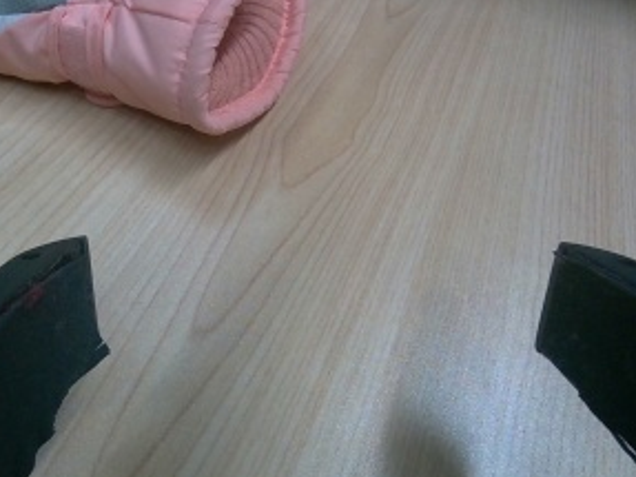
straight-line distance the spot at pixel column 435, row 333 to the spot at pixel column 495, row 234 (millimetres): 44
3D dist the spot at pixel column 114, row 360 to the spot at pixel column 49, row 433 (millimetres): 40
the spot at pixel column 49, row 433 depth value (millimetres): 74
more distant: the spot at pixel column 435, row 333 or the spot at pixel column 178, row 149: spot at pixel column 178, row 149
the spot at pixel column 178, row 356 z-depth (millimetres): 116
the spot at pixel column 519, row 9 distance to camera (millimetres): 259
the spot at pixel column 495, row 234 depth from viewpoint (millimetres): 157
